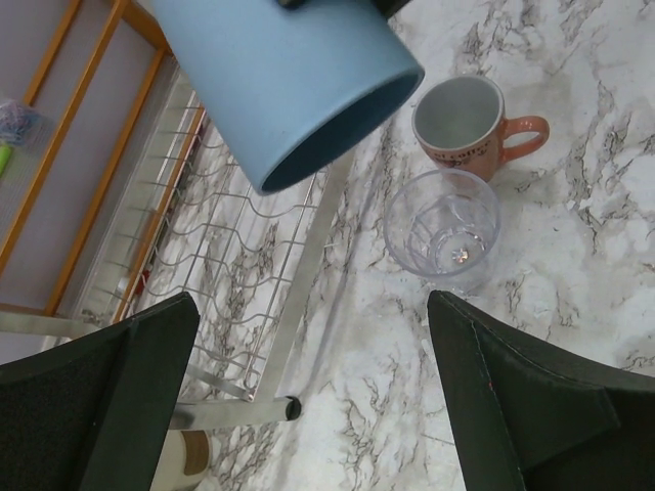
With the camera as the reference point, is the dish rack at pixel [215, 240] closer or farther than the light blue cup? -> Farther.
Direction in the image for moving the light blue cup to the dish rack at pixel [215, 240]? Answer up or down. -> Down.
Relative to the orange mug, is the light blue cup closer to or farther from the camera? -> Closer.
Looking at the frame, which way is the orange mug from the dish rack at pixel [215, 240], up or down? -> Up.
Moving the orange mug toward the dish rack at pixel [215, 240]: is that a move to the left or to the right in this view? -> Left.
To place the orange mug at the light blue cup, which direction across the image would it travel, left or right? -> Left.
